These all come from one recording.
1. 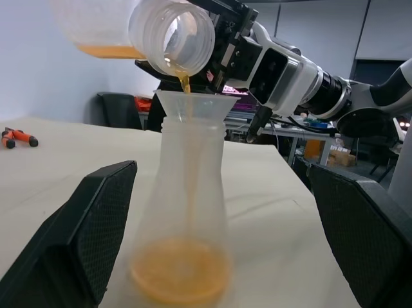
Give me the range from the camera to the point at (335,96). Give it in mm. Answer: approx. 312 mm
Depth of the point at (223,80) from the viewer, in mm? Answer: approx. 212 mm
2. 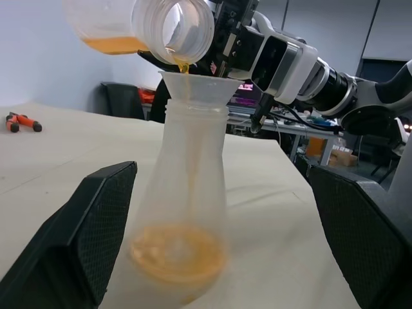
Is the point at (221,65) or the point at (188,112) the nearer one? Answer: the point at (188,112)
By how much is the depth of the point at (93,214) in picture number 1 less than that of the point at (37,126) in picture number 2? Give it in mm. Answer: 489 mm
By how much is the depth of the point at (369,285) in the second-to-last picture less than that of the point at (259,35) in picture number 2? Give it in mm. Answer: 150 mm
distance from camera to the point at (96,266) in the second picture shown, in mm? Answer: approx. 65 mm
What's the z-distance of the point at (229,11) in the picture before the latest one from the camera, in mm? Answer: approx. 189 mm
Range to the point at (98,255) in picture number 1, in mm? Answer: approx. 66 mm
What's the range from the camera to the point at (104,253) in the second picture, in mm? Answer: approx. 69 mm
